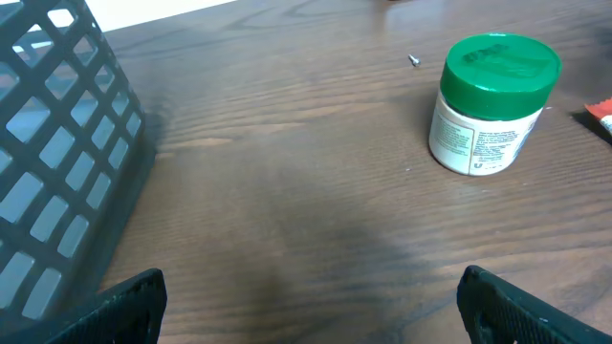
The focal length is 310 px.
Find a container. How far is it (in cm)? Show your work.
Pixel: (502, 67)
Edge pixels: (441, 78), (533, 125)
Apparent span = sqrt((533 - 441)**2 + (125 - 78)**2) = 103 px
Real span ~ 6.7 cm
Distance from the camera = focal length * real span / apparent span = 310 * 6.7 / 103 = 20.2 cm
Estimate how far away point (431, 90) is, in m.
0.311
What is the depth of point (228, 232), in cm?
24.2
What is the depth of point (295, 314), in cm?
19.8
